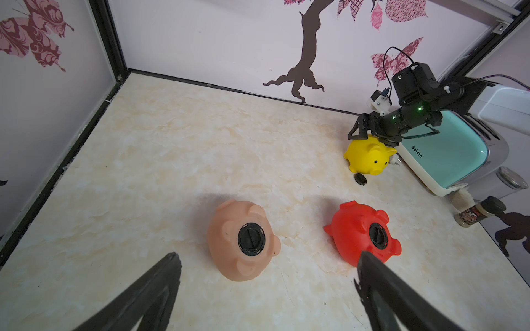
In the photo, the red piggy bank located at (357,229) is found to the right of the gripper.
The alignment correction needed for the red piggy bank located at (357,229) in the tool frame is 0.17 m to the right and 0.17 m down.
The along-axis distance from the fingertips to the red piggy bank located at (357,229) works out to 0.19 m.
